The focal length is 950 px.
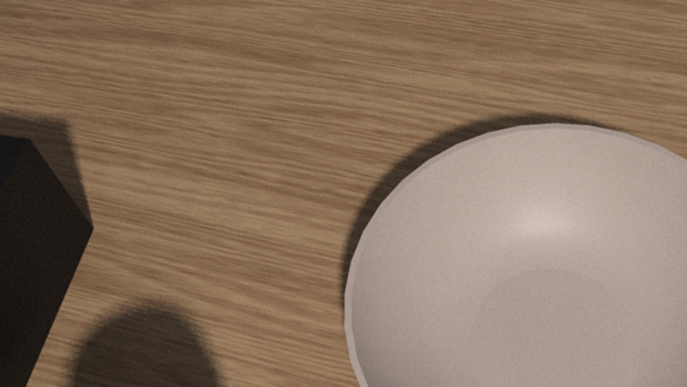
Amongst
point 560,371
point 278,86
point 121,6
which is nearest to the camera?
point 560,371

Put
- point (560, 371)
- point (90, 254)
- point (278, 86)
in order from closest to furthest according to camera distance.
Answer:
point (560, 371) < point (90, 254) < point (278, 86)

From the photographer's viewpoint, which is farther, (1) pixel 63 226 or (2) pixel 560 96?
(2) pixel 560 96

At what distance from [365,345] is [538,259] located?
0.339ft

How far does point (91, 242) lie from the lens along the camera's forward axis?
49.8cm

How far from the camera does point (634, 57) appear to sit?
0.514 m

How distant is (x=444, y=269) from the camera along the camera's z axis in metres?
0.448

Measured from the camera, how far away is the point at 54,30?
1.918 ft

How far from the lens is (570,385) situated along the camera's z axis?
0.418 m

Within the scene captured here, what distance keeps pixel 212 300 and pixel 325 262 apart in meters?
0.059

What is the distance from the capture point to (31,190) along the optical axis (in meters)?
0.439

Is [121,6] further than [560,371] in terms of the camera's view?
Yes

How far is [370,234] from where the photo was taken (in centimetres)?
42.2

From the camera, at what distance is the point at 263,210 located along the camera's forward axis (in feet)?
1.619

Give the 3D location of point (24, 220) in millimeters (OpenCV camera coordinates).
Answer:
(-147, 13, 436)

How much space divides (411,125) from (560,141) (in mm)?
95

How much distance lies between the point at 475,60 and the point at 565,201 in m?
0.114

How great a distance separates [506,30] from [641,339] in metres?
0.197

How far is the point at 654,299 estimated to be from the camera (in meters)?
0.432

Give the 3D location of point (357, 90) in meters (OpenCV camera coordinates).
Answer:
(0.008, -0.057, 0.528)

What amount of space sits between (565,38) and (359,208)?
6.09 inches

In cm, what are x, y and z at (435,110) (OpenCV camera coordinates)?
(5.0, -4.5, 51.3)
